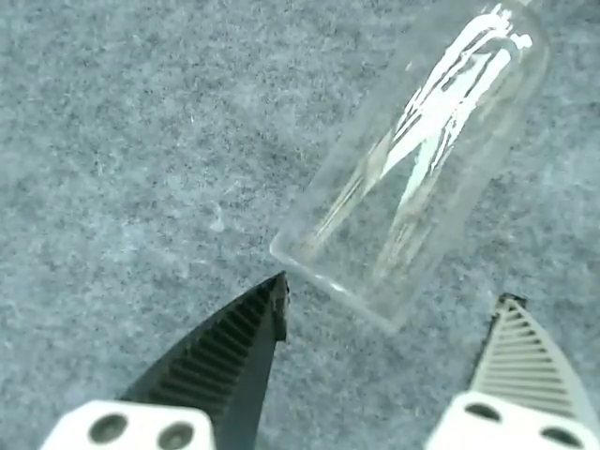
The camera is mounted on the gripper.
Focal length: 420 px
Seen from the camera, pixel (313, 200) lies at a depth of 141 millimeters.
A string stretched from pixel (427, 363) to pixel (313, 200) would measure 63 millimeters.
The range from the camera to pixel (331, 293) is 137 millimeters.
